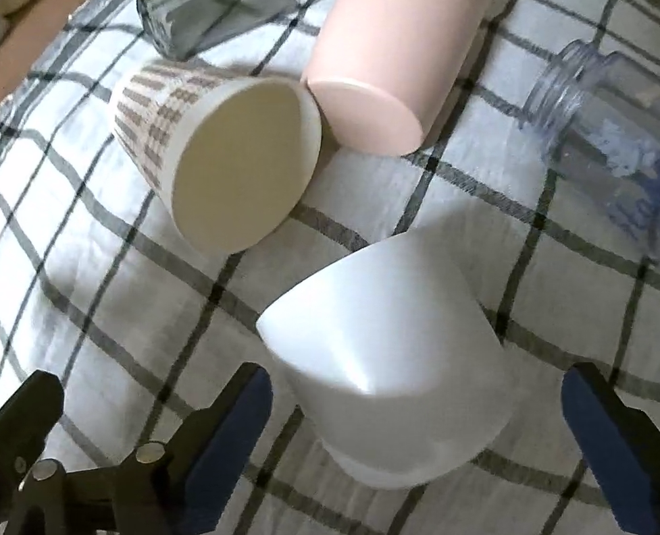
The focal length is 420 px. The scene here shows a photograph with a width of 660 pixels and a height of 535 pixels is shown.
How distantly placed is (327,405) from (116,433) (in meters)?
0.127

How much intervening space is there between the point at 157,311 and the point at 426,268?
133 millimetres

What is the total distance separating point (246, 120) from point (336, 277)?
69mm

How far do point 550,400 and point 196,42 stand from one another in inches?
10.78

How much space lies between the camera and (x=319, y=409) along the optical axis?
0.115 m

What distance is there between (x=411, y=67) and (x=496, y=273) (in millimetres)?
92

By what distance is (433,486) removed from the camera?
14.5 cm

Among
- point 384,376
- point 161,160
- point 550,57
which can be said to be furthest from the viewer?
point 550,57

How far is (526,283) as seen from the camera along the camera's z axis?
0.162 meters

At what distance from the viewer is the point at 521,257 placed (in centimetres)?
16.6

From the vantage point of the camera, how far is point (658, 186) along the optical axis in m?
0.112

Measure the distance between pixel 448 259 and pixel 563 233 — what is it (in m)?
0.086

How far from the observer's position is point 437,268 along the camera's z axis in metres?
0.112

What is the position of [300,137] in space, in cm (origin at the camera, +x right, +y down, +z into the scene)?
(-1.3, -5.2, 16.3)

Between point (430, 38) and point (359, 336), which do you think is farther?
point (430, 38)

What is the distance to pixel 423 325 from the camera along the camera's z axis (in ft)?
0.341

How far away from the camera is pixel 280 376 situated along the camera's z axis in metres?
0.167

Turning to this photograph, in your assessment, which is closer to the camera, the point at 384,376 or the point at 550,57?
the point at 384,376

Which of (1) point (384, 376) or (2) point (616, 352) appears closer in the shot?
(1) point (384, 376)

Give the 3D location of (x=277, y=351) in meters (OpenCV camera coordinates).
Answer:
(-0.016, 0.024, 0.119)

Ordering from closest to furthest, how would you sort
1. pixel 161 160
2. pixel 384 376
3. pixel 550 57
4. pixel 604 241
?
pixel 384 376 → pixel 161 160 → pixel 604 241 → pixel 550 57

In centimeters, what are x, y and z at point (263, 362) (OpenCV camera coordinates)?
(-2.9, 3.9, 17.0)

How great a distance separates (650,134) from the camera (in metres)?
0.110
